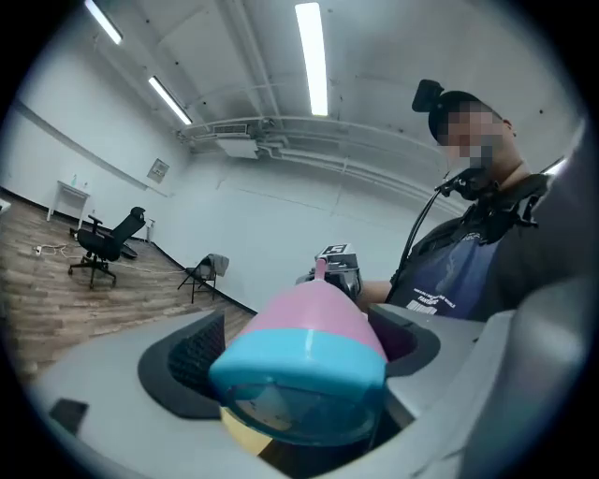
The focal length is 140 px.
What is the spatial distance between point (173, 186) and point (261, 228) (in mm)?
3570

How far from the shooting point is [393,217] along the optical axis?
98.80 inches

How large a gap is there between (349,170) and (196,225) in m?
3.68

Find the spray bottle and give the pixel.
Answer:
(314,318)

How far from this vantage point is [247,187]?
3057mm

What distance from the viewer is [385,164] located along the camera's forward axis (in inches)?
94.26

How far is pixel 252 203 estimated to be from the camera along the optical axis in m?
2.96

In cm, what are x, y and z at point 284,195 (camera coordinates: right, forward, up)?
(-31.4, 289.1, 89.9)

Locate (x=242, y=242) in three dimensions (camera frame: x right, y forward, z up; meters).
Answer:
(-1.189, 2.821, -0.108)

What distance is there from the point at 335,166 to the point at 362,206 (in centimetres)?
94.6

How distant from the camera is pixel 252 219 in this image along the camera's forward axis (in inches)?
113.70

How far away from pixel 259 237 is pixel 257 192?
1.03 m

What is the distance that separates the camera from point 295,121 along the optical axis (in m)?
2.40

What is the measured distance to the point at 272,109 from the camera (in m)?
2.19

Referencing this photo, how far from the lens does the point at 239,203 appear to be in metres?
3.00
